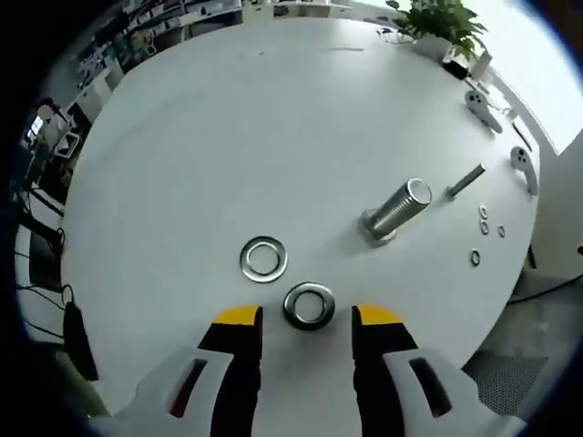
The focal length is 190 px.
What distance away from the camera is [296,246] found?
0.484 ft

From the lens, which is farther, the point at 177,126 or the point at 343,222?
the point at 177,126

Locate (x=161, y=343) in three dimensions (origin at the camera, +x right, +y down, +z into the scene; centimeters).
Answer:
(-12.4, 10.6, 10.8)

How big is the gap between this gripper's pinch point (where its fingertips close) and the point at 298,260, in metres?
0.029

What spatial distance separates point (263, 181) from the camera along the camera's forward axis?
166mm

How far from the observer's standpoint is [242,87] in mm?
223

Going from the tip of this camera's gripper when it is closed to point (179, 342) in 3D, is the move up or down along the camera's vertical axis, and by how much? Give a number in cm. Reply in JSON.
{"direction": "down", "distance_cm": 5.0}

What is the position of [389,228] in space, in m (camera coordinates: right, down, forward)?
(0.063, 0.005, 0.133)

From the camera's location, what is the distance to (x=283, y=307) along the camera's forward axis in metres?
0.130

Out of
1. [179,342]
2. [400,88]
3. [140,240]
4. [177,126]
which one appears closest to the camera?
[179,342]

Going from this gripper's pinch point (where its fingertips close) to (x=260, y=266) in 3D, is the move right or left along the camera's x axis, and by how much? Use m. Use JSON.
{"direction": "left", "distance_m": 0.030}

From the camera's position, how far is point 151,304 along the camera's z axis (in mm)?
120

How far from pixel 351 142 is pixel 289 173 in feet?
0.254

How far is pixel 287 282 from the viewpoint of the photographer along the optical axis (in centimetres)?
13.7

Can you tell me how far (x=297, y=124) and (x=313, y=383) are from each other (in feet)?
0.812

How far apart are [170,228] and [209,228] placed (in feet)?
0.137

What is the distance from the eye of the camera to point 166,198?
15.5 cm

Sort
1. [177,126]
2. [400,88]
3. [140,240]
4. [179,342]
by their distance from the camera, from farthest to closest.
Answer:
1. [400,88]
2. [177,126]
3. [140,240]
4. [179,342]

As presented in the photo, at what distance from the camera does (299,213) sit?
15.7cm

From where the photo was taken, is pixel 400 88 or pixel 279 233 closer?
pixel 279 233

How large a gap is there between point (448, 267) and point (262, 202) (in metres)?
0.186

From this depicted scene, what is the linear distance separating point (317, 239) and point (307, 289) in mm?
39

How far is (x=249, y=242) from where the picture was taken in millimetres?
145

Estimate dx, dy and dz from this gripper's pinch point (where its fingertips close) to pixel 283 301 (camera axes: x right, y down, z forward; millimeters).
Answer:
(-12, 8, 8)

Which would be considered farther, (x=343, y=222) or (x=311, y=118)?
(x=311, y=118)

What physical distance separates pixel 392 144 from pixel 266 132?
0.142 m

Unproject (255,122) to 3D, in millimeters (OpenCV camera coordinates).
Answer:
(-55, -113, 193)
